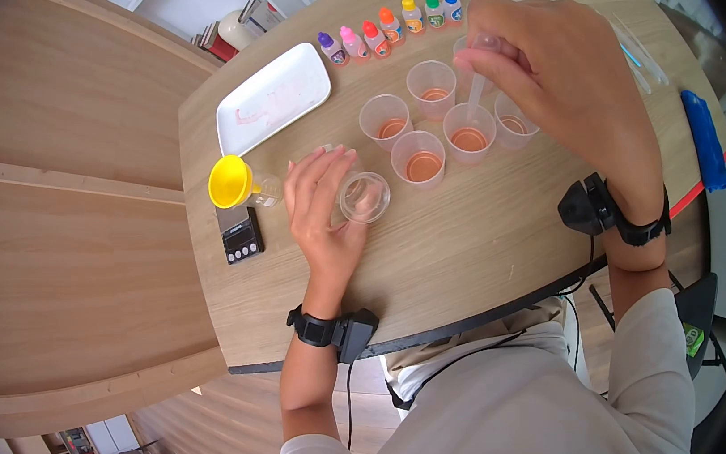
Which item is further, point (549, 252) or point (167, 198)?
point (167, 198)

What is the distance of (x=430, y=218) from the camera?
315 mm

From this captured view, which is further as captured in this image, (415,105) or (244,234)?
(244,234)

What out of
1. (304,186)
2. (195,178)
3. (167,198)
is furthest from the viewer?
(167,198)

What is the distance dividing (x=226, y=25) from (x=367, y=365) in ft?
5.625

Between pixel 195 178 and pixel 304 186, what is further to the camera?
pixel 195 178

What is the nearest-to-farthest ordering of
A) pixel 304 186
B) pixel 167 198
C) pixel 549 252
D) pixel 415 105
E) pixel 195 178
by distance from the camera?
pixel 304 186, pixel 549 252, pixel 415 105, pixel 195 178, pixel 167 198

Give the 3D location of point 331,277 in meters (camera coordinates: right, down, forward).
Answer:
(-0.030, 0.050, 0.266)

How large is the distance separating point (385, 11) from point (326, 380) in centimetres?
48.0

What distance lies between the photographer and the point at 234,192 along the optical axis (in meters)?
0.295

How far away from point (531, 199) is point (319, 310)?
27.0 centimetres

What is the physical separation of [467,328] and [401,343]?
0.273 feet

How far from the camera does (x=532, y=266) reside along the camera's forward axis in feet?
0.887

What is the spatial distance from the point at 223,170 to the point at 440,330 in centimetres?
32.3

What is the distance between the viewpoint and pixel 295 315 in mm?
293

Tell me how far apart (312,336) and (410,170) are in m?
0.221

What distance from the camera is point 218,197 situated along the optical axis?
30.2 cm

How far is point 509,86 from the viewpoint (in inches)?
4.24

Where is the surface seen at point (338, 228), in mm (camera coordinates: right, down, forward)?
(-22, 1, 254)

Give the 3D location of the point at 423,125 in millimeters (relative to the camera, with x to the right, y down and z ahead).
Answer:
(77, -126, 324)

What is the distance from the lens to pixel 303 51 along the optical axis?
1.174ft

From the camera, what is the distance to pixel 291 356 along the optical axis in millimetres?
306

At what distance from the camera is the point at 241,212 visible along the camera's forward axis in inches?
15.06
